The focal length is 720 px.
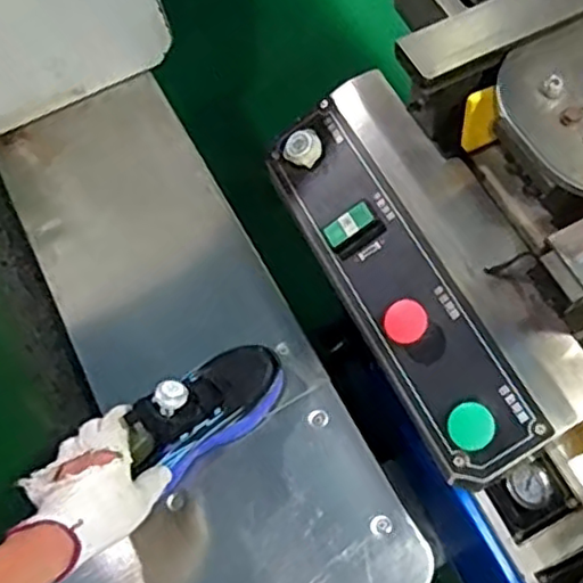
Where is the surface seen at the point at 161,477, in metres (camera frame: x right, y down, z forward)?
(-0.124, 0.179, 0.715)

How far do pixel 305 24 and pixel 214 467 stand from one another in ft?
4.795

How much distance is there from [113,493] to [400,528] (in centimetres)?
28.9

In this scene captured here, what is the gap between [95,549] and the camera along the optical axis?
60.9 centimetres

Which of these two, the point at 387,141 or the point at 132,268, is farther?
the point at 132,268

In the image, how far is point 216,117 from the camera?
194.5cm

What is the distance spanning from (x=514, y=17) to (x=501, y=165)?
0.454ft

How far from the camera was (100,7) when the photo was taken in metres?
0.922

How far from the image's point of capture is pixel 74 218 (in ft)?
3.065

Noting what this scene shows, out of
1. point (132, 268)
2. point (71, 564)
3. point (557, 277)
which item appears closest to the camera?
point (557, 277)

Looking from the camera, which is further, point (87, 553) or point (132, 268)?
point (132, 268)

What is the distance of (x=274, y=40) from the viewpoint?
1.938 meters

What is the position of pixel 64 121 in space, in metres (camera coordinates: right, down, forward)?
(-0.304, -0.230, 0.995)

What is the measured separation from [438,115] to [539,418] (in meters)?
0.300

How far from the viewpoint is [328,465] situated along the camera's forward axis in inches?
30.37

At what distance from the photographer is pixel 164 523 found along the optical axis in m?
0.884

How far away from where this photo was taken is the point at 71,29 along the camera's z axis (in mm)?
927

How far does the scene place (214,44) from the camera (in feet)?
6.361

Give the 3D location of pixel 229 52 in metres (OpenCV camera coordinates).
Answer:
(-0.164, -0.644, 1.943)

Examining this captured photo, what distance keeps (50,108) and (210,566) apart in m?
0.625

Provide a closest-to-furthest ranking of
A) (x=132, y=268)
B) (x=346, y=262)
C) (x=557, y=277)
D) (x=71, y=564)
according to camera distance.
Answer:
(x=557, y=277) < (x=71, y=564) < (x=346, y=262) < (x=132, y=268)

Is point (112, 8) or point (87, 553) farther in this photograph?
point (112, 8)

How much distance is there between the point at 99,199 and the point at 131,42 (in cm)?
21.9
